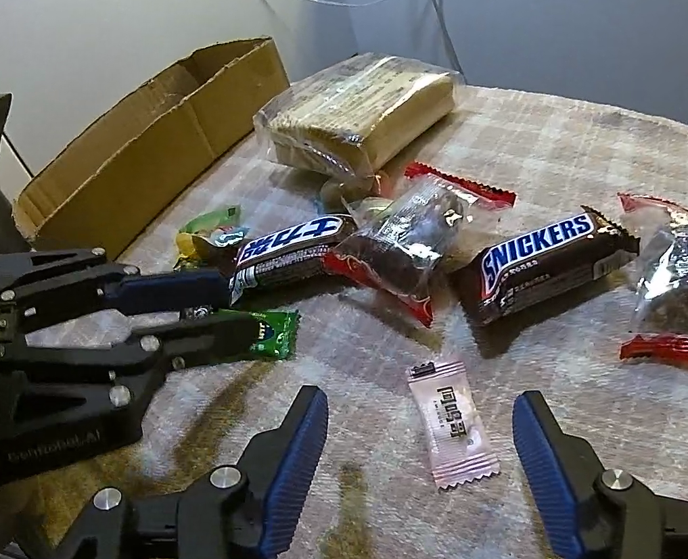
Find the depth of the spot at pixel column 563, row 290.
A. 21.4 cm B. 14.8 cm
B.
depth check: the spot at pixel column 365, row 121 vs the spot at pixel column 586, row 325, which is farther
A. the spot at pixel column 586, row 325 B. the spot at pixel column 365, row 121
B.
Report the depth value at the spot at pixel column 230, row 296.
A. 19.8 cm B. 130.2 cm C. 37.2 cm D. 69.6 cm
A.
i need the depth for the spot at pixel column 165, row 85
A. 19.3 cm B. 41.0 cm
B.
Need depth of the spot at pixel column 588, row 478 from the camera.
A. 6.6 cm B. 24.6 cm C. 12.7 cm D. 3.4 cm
A.
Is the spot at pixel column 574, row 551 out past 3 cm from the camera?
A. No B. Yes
B.
